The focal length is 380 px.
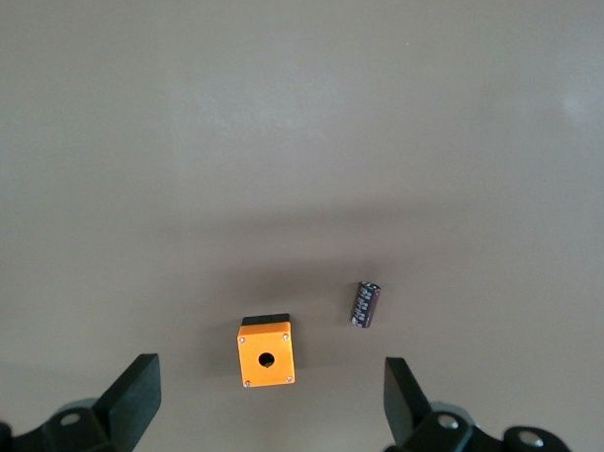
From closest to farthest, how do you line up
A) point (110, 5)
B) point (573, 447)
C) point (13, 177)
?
point (110, 5) < point (13, 177) < point (573, 447)

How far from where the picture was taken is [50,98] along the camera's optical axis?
19.88 inches

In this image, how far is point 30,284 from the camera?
551 millimetres

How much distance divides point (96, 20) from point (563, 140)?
2.159ft

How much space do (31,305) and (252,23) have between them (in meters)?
0.51

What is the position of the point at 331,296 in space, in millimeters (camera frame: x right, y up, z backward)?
(44, -106, -572)

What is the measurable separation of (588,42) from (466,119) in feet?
0.63

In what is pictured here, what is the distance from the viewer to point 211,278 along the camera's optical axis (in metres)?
0.56

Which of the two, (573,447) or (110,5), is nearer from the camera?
(110,5)

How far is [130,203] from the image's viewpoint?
0.54 meters

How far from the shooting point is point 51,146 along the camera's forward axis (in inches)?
20.33

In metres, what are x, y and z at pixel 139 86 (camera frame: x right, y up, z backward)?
(-0.216, 0.186, -0.507)

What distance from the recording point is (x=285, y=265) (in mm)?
561

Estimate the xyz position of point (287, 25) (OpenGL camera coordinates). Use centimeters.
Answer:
(-2.0, 26.4, -50.0)

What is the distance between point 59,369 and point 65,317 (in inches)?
3.43

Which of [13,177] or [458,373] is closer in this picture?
[13,177]

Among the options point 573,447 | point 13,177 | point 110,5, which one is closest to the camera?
point 110,5

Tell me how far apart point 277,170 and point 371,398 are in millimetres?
388

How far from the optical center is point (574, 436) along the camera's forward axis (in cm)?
63.3

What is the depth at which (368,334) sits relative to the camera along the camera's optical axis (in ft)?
1.92

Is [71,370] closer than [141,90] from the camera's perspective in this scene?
No

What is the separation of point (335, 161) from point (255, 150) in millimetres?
112

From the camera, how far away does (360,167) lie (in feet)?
1.77
